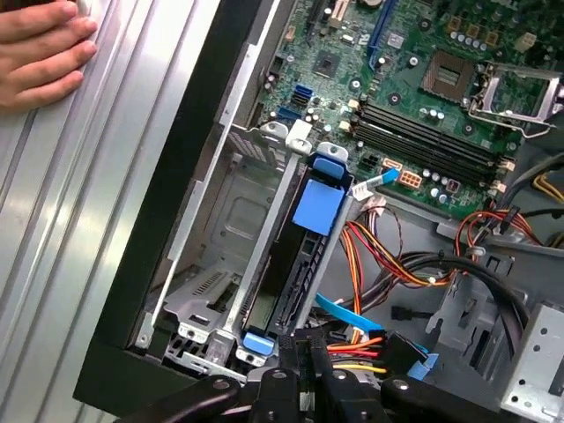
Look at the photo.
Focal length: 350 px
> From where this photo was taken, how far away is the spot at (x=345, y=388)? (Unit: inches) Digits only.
4.1
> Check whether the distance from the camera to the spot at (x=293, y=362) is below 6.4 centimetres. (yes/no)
No
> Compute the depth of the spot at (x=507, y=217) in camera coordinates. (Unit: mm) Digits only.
292
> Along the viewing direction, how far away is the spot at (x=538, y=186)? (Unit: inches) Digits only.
11.7
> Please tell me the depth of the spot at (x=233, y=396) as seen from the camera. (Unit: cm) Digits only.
10.0
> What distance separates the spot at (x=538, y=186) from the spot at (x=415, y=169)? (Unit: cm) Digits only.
10.2
